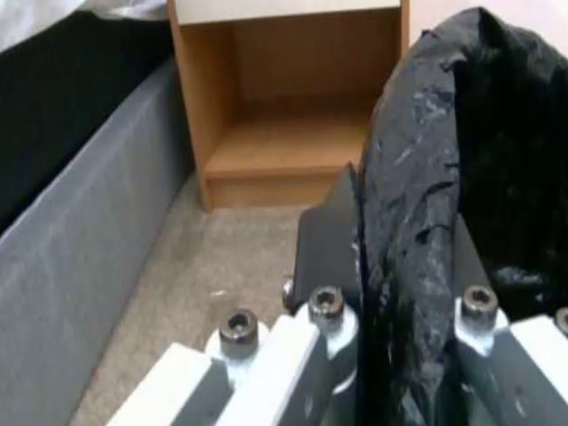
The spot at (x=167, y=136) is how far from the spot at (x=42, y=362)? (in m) approx 0.43 metres
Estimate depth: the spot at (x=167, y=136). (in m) 0.88 metres or so.
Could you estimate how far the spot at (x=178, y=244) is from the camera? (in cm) 82 centimetres or so.
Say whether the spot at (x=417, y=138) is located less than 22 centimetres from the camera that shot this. yes
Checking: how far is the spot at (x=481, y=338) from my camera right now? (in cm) Approximately 8 centimetres.
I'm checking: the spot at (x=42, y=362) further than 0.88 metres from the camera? no
